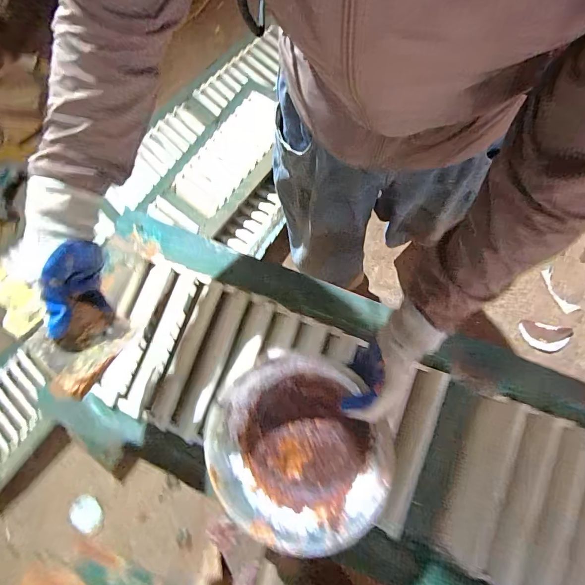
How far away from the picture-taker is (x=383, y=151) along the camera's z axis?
0.408 meters

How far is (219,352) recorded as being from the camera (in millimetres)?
527

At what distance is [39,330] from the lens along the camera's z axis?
0.368 metres

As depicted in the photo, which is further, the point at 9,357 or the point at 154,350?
the point at 9,357

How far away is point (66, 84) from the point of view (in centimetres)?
34.8

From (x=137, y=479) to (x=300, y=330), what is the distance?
996 millimetres

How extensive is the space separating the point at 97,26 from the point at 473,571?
2.330 feet

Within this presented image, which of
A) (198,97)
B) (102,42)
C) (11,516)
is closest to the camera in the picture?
(102,42)

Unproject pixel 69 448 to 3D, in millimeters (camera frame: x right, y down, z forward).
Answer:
(-730, 513, 1203)

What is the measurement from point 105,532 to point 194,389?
3.109ft

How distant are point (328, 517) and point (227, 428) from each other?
0.518ft

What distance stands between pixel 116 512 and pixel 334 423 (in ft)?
3.412

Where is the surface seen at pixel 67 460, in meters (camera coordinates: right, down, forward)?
(-0.732, 0.548, 1.195)

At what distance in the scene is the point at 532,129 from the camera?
10.96 inches

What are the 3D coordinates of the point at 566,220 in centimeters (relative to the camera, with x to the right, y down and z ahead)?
(21.0, -5.5, 28.0)

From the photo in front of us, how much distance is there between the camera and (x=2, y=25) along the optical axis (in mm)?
1752

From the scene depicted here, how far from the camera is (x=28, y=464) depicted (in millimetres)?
1204

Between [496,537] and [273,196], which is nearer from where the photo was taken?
[496,537]

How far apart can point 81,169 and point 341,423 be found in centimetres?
41.0

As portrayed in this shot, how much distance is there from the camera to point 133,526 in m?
1.101

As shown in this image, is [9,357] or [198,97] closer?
[9,357]

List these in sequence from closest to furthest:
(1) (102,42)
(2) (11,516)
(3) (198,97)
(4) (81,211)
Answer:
(1) (102,42) < (4) (81,211) < (2) (11,516) < (3) (198,97)

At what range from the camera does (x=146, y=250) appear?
1.875 feet
